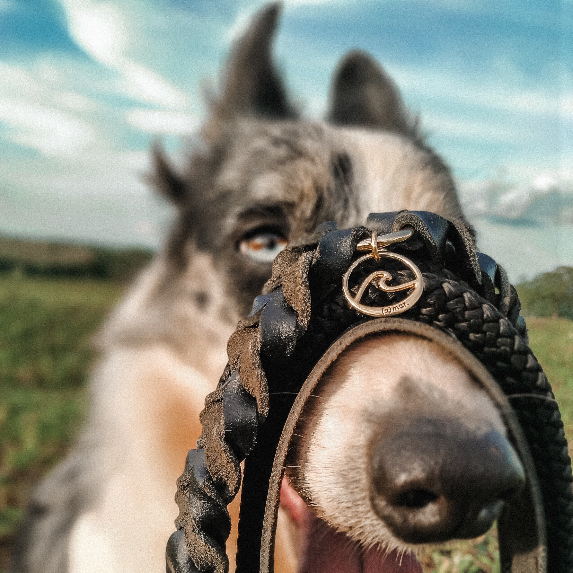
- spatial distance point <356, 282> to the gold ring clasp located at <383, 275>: 0.8 cm
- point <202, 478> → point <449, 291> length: 7.5 cm
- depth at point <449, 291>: 17.3 cm
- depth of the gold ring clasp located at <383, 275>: 17.5 cm
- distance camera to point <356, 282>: 18.0 cm
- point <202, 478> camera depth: 17.6 cm
